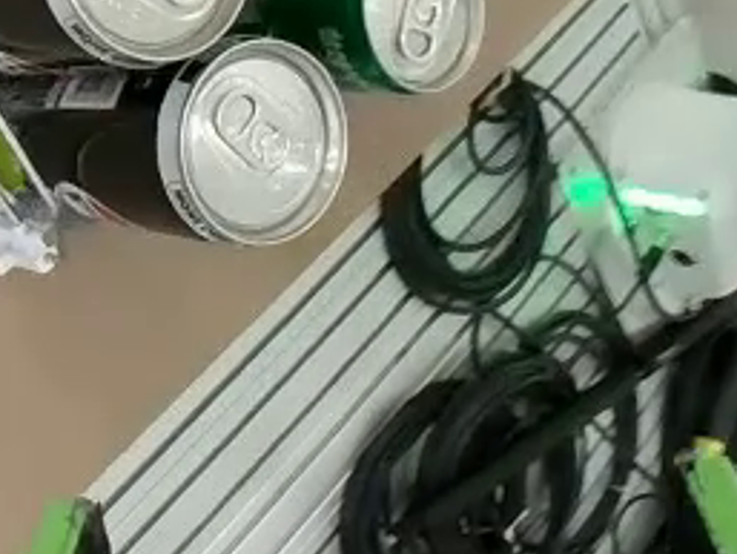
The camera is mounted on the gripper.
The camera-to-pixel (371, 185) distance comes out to 49 cm.
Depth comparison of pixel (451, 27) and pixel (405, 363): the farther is pixel (405, 363).
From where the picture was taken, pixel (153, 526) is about 61 cm away.
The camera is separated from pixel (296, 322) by 66 cm.
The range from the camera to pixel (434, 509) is 70 cm.
